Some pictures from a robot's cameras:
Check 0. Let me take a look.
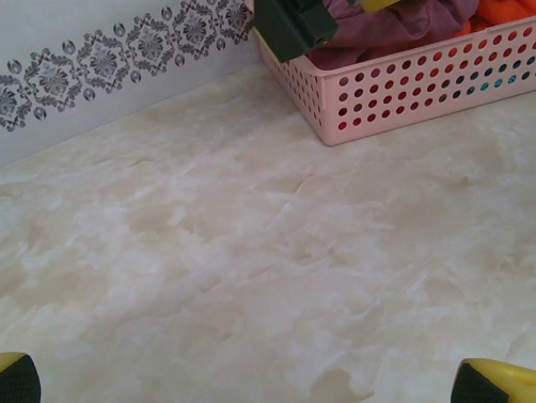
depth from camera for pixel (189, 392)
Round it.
Roughly 10 inches
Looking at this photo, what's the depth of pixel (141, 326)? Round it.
Roughly 11 inches
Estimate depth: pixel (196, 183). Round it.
Roughly 16 inches
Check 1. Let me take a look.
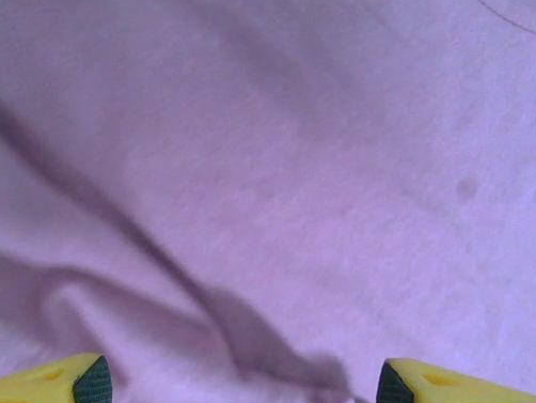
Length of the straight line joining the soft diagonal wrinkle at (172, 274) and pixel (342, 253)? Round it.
Roughly 3 inches
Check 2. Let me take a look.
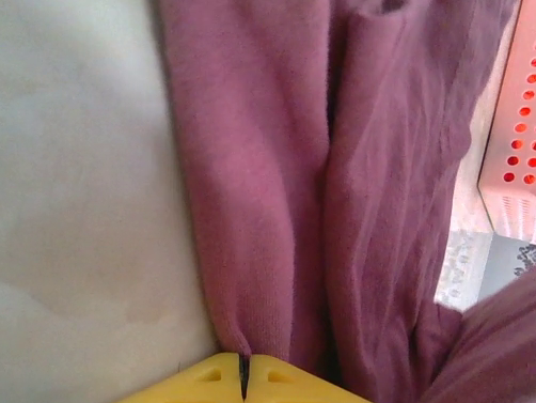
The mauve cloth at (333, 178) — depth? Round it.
Roughly 4 inches
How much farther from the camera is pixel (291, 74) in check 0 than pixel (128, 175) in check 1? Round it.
13 inches
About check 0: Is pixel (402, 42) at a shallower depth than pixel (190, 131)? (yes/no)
Yes
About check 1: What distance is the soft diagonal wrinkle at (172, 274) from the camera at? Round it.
Roughly 6 inches
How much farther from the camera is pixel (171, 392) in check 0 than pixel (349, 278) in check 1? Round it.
3 inches
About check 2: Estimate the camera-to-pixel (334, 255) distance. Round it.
Roughly 4 inches
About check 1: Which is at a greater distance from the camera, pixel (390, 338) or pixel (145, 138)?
Pixel (390, 338)
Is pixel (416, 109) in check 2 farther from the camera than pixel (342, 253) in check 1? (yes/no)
No
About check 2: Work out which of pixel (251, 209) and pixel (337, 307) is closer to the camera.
Pixel (251, 209)
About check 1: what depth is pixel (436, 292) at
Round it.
Roughly 8 inches
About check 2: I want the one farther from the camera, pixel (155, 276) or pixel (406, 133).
Pixel (406, 133)
